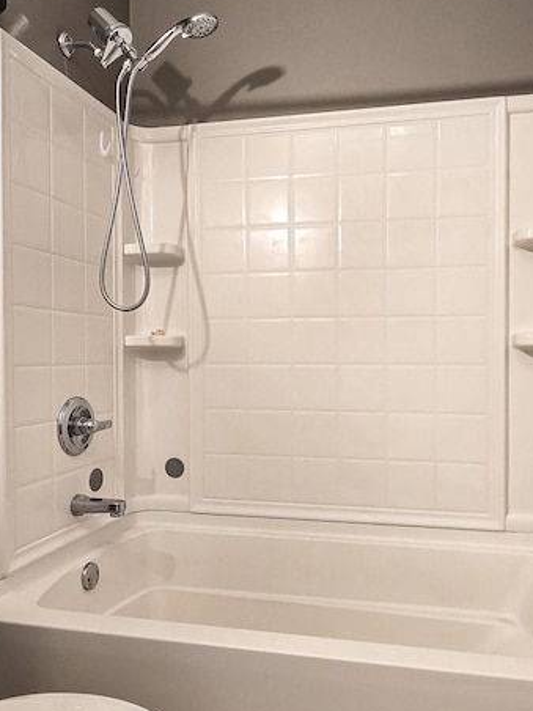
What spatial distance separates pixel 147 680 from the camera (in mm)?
1441

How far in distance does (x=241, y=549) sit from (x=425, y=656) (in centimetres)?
96

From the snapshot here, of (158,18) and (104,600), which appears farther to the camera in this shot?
(158,18)

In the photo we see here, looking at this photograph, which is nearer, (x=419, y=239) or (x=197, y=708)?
(x=197, y=708)

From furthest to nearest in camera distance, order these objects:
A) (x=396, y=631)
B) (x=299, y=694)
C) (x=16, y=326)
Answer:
(x=396, y=631) > (x=16, y=326) > (x=299, y=694)

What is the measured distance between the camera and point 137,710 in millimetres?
1159

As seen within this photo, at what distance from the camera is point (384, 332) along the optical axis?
226cm

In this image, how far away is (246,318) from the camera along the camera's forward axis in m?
2.34

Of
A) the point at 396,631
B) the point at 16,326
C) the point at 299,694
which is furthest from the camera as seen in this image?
the point at 396,631

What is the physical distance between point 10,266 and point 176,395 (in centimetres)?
87

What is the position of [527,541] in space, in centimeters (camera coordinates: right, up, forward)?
(78, -56, 215)

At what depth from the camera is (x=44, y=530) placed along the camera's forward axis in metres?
1.80

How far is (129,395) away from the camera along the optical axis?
92.5 inches

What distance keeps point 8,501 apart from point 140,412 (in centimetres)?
81

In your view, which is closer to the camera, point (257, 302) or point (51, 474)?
point (51, 474)

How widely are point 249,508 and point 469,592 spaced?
72cm

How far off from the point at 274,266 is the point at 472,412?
78 cm

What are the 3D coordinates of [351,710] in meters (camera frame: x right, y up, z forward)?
(0.17, -0.71, 1.38)

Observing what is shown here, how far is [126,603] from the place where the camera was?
2.08m

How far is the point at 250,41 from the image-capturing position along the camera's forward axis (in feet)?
7.71

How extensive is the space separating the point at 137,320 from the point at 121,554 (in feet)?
2.60

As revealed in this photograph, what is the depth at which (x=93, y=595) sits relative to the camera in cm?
190

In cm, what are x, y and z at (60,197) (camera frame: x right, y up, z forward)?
(-58, 44, 191)
